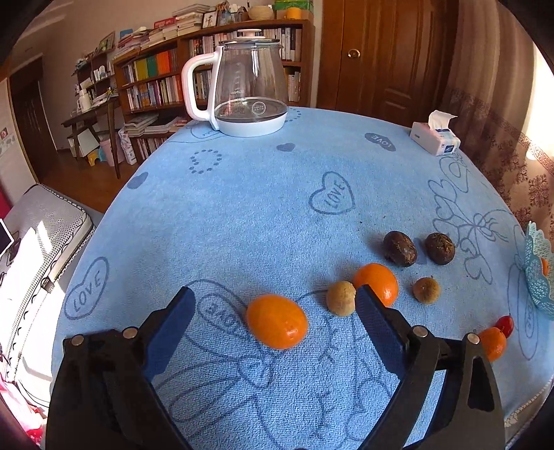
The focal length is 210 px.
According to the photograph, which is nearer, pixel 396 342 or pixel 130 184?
pixel 396 342

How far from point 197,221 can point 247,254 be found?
0.07 metres

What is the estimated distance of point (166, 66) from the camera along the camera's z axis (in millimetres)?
1082

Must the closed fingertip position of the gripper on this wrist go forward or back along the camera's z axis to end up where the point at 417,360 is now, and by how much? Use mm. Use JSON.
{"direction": "back", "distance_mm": 81}

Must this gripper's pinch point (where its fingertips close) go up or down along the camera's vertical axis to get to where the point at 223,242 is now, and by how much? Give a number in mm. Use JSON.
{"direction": "up", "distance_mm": 21}

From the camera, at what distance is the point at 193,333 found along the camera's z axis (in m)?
0.14

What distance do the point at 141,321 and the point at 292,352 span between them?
125mm

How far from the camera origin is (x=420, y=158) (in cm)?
34.3

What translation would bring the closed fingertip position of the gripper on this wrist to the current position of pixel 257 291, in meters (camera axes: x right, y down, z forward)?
(-0.014, 0.018, 0.042)

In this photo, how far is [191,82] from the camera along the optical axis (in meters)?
0.28

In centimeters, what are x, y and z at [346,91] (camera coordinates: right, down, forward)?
(44.9, -85.8, 108.0)

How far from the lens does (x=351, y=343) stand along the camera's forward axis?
0.462 feet

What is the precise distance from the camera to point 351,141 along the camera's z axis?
360mm

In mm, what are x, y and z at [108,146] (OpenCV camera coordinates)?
(-1796, -875, 1645)

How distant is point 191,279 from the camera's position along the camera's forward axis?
0.17 meters

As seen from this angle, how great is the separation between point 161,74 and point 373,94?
1489mm

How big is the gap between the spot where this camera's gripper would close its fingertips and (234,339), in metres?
0.06

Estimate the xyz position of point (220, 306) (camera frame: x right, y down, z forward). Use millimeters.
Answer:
(-44, 64, 161)

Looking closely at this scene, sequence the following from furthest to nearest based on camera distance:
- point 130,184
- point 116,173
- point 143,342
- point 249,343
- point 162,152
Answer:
point 116,173 > point 162,152 > point 130,184 > point 249,343 > point 143,342

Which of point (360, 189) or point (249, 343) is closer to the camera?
point (249, 343)

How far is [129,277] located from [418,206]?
0.36 metres

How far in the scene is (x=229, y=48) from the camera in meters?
0.25

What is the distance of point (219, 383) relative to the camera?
0.386ft

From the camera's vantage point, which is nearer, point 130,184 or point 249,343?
point 249,343

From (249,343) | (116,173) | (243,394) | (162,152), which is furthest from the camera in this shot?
(116,173)

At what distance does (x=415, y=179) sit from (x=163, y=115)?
194.8 centimetres

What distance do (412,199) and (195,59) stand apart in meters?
0.41
